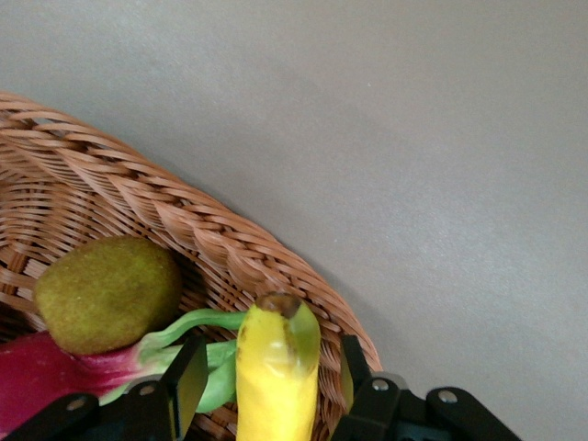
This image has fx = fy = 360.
Find the banana. Give the pixel, then the depth in centimeters. (Use N/A if it's out of view.) Answer: x=276, y=368, 14.1cm
I need the actual distance from the spot at x=386, y=178 to the spot at x=449, y=362, not the on-screen one. Answer: It's about 12.6cm.
Please report the distance between the lens and the brown-green fruit located at x=107, y=292. (Use N/A if it's out of view.) Answer: Somewhere near 17.1cm.
Range to the spot at x=371, y=43? Answer: Approximately 21.3cm.
